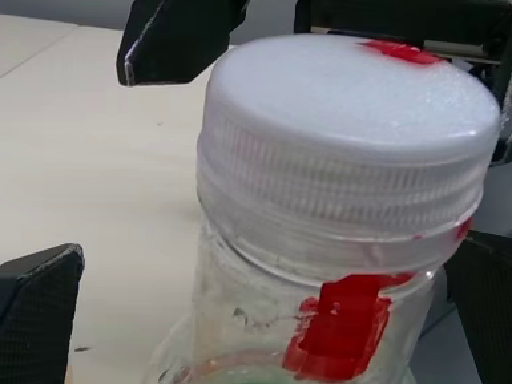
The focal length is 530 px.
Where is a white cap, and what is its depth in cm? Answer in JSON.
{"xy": [347, 146], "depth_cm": 5.7}
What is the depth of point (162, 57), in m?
0.126
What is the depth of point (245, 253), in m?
0.069
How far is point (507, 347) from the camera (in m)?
0.077
